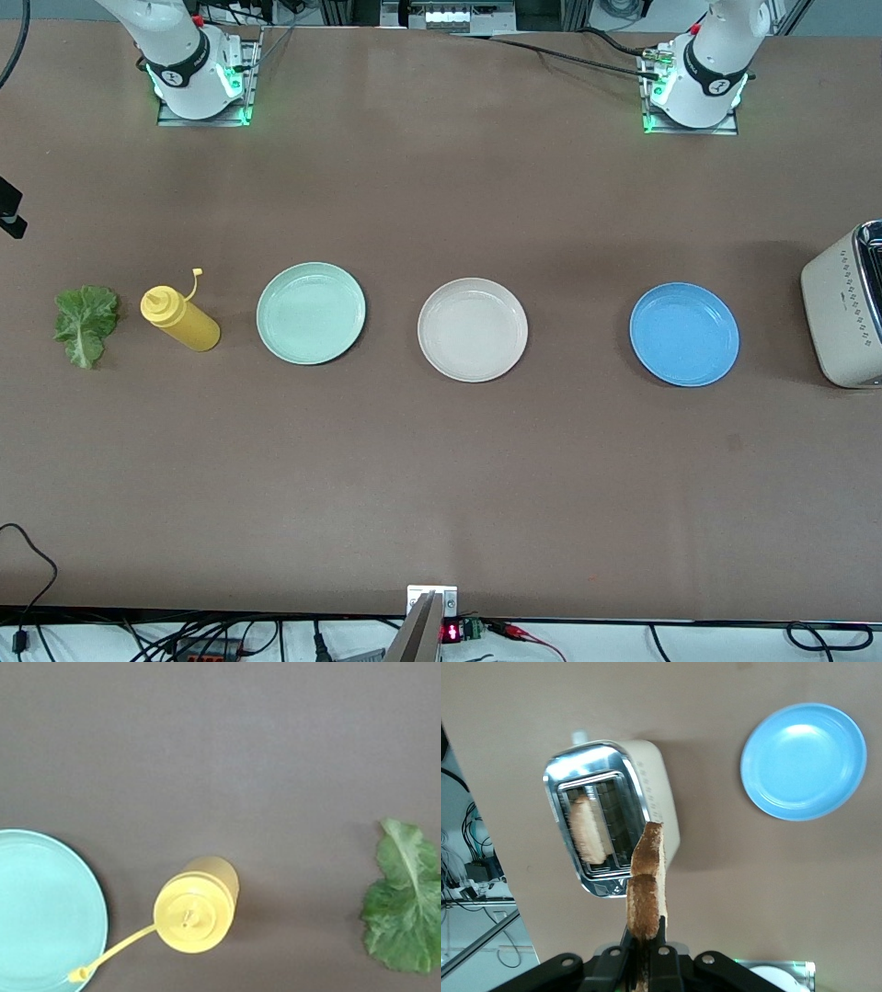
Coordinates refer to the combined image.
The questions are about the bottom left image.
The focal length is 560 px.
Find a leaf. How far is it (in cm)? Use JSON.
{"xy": [417, 905], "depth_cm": 58.5}
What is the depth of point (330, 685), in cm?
60.0
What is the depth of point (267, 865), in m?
0.606
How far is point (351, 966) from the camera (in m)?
0.608
